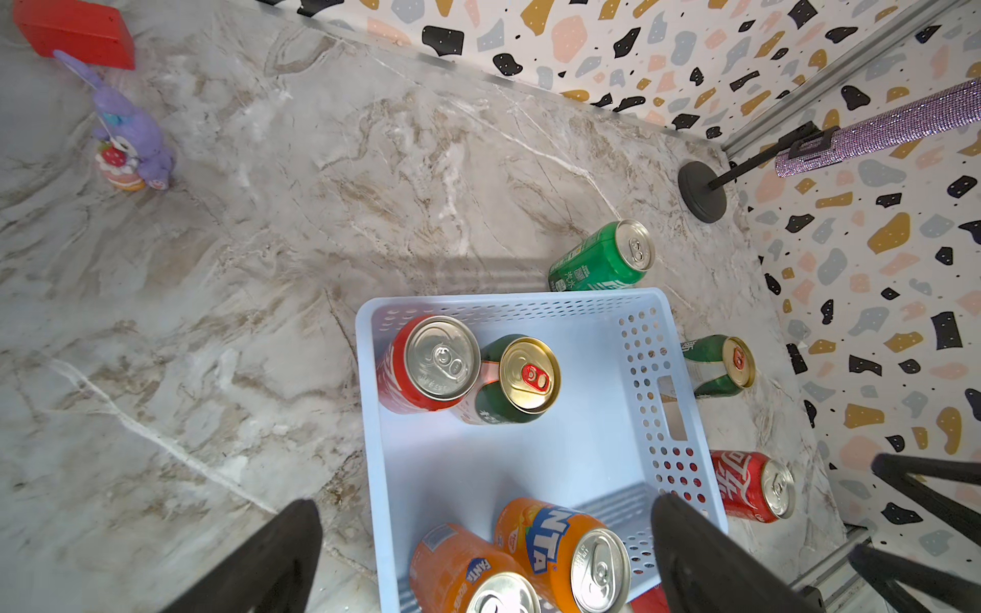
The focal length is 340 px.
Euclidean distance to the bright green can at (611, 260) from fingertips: 29.4 centimetres
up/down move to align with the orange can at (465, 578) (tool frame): 14.5 centimetres down
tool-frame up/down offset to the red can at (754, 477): 20.2 centimetres down
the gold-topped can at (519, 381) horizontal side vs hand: Right
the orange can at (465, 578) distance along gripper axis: 6.2 centimetres
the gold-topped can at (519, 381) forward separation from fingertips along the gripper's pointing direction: 14.3 centimetres
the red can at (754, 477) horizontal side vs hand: Right
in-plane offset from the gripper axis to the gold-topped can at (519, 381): 2.5 centimetres right, 6.4 centimetres down
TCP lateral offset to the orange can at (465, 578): 1.2 centimetres left
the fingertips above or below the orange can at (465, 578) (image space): Above
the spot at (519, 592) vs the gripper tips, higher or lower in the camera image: Lower
